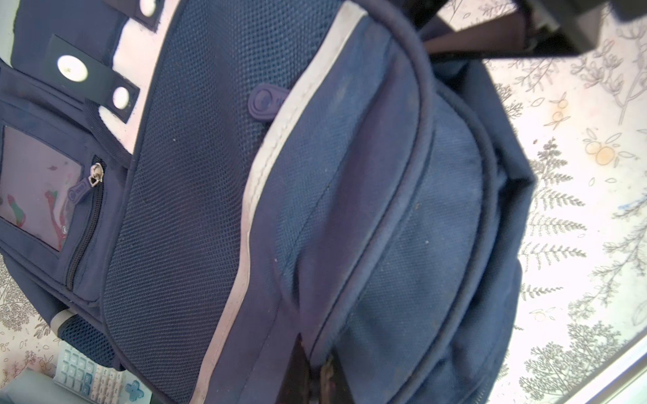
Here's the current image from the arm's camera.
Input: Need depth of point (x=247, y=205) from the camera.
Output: 9.6 cm
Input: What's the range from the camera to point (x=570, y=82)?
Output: 18.4 cm
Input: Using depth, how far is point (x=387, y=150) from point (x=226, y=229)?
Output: 8.9 cm
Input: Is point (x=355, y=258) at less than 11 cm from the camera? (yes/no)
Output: yes
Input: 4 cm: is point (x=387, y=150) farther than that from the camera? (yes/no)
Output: yes
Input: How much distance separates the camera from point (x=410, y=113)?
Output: 7.0 cm
